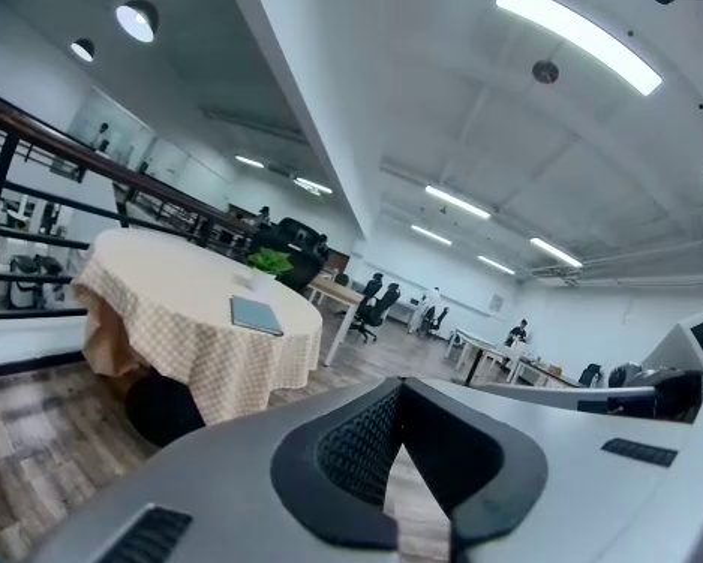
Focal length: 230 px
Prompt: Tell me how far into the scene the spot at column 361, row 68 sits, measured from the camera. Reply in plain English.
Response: From the viewpoint of this photo, the spot at column 361, row 68 is 1.94 m away.

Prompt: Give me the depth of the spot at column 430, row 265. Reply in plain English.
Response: The z-distance from the camera to the spot at column 430, row 265 is 5.76 m.

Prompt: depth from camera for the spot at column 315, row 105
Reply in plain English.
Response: Along the camera's viewing axis, the spot at column 315, row 105 is 1.81 m out.

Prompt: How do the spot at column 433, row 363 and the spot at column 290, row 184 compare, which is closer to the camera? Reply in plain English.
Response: Depth-wise, of the spot at column 433, row 363 and the spot at column 290, row 184, the nearer is the spot at column 433, row 363.

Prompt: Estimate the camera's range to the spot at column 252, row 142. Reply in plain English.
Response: In camera coordinates, the spot at column 252, row 142 has a depth of 5.79 m.

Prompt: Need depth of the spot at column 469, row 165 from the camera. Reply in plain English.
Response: From the lens, the spot at column 469, row 165 is about 3.42 m away.

